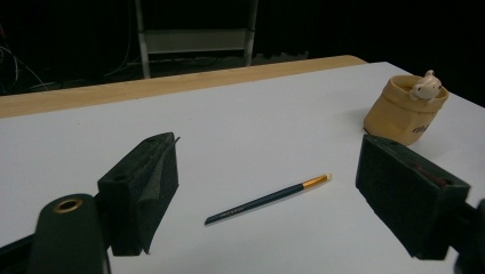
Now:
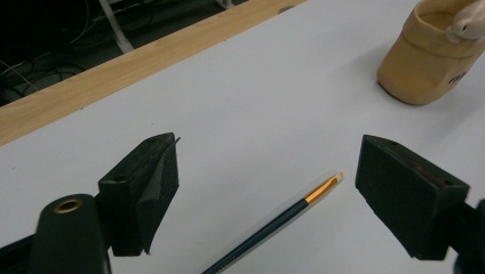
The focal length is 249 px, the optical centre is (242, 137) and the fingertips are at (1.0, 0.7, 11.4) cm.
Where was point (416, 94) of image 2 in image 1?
[391, 136]
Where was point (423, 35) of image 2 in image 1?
[395, 94]
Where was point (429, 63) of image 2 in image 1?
[398, 113]
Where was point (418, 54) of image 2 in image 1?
[391, 106]
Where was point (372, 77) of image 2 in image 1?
[360, 124]
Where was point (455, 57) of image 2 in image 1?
[416, 111]
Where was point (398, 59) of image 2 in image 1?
[378, 110]
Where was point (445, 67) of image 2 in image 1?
[409, 118]
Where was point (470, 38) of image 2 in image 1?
[424, 98]
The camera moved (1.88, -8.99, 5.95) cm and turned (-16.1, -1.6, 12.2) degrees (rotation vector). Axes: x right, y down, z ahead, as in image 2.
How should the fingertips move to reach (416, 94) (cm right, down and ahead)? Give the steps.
In image 1: (391, 136)
Lens distortion: small
Without the rotation = (391, 136) rotated by (16.1, 1.6, -12.2) degrees = (399, 28)
Shift in y = 28 - 94 = -66 px
Pixels from centre = 28 - 137 = -109 px
Depth = (focal length * move down - pixels from centre * move ahead) / shift = (249 * (-8.99) - (-109) * 5.95) / (-66) = (-2238.51 - (-648.55)) / (-66) = -1589.96 / (-66) = 24.1 cm
Right of the camera ≈ 17.0 cm
Down from the camera ≈ -4.2 cm
Offset = (right, down, depth) - fingertips = (17.0, -4.2, 24.1) - (1.0, 0.7, 11.4) = (16.0, -4.9, 12.7) cm
Would the fingertips close on that exact spot? no
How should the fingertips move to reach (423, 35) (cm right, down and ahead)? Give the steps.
In image 1: (395, 94)
Lens distortion: small
Without the rotation = (395, 94) rotated by (16.1, 1.6, -12.2) degrees = (401, -23)
Shift in y = -23 - 35 = -58 px
Pixels from centre = -23 - 137 = -160 px
Depth = (focal length * move down - pixels from centre * move ahead) / shift = (249 * (-8.99) - (-160) * 5.95) / (-58) = (-2238.51 - (-952)) / (-58) = -1286.51 / (-58) = 22.2 cm
Right of the camera ≈ 16.3 cm
Down from the camera ≈ -9.2 cm
Offset = (right, down, depth) - fingertips = (16.3, -9.2, 22.2) - (1.0, 0.7, 11.4) = (15.3, -9.9, 10.8) cm
Would the fingertips close on that exact spot? no
